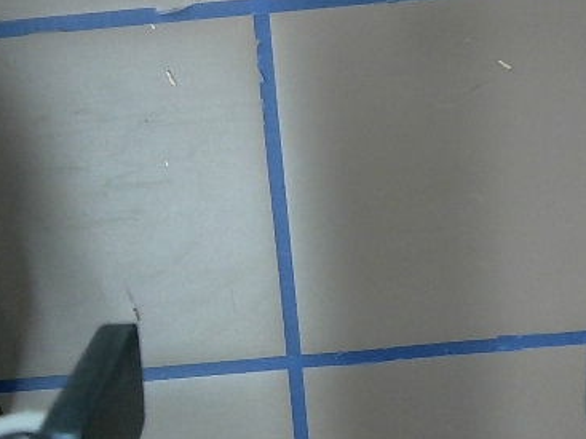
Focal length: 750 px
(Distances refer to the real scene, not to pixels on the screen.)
What distance is there between the spot at pixel (585, 139) and the spot at pixel (487, 284)?
Answer: 11.2 cm
Estimate, in the real 3D scene, the distance from the spot at pixel (77, 126) to the spot at pixel (184, 126).
Answer: 6.7 cm
The spot at pixel (82, 281) is how far from the camera?
Answer: 49.8 cm
